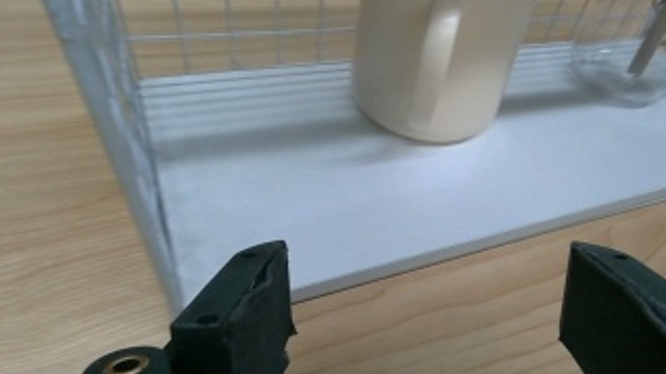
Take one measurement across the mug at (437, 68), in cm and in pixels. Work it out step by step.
Physical size ≈ 7.7 cm
Opposite edges: (353, 68), (510, 68)
Size in pixels = 510 - 353 = 157 px
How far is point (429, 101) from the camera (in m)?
0.185
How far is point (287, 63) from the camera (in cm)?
29.3
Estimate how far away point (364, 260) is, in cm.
18.9
